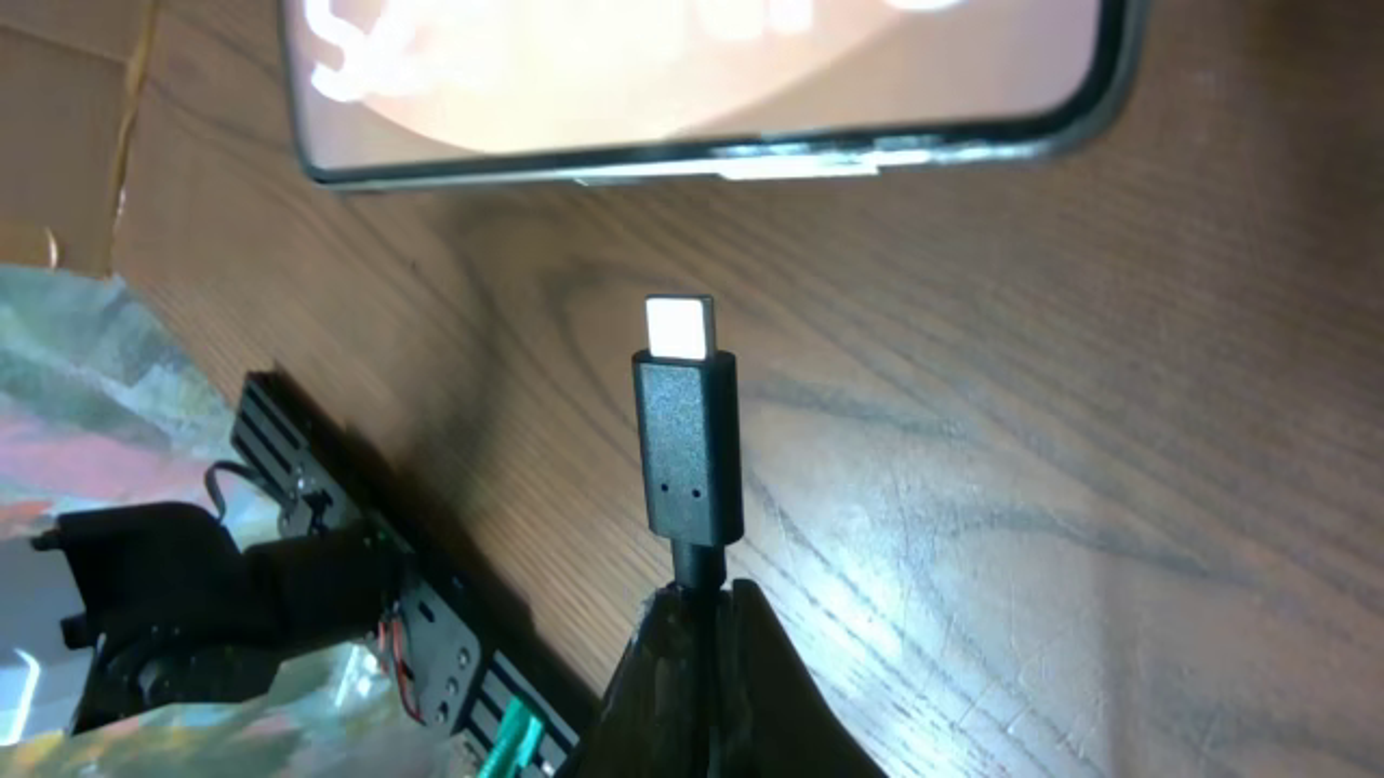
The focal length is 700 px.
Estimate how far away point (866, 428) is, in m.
0.266
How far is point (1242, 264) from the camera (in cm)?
20.2
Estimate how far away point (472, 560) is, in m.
0.397
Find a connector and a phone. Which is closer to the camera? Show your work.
Connector: at (684, 370), depth ≈ 8.8 cm
Phone: at (455, 89), depth ≈ 6.1 cm
Comparison: 6.1 < 8.8
Answer: phone
